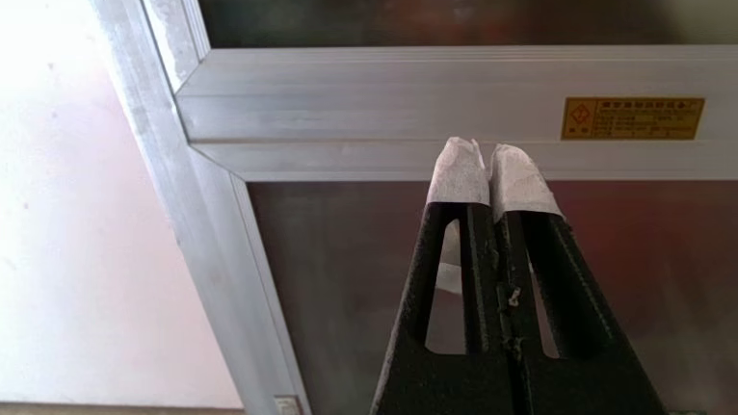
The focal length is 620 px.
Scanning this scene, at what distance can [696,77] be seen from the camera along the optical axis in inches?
13.93

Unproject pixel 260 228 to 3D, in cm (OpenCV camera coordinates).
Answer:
(-8.2, 1.6, 49.0)

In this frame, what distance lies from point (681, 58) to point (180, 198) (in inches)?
14.08

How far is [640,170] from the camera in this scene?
15.72 inches

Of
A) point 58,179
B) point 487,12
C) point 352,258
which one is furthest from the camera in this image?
point 58,179

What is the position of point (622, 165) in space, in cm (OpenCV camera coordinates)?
(16.9, -2.8, 39.9)

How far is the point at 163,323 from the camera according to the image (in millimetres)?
950

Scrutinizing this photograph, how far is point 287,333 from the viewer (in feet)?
1.87

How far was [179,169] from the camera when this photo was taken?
0.46m

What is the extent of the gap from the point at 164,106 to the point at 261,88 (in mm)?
71

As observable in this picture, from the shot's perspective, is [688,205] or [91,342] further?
[91,342]

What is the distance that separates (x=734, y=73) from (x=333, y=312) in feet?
1.18

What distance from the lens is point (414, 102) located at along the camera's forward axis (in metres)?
0.40

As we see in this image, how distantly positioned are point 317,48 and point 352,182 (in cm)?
10.3

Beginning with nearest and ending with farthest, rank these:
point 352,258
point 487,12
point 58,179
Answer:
1. point 487,12
2. point 352,258
3. point 58,179

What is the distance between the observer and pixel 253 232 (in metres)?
0.49

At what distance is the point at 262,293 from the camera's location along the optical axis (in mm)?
537

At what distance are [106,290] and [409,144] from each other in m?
0.65

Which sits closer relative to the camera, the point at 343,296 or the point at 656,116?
the point at 656,116

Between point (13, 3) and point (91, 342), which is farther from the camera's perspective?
point (91, 342)

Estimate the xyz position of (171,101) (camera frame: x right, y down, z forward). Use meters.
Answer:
(-0.129, -0.070, 0.422)

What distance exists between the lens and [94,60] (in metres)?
0.67

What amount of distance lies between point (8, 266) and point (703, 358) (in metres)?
0.87
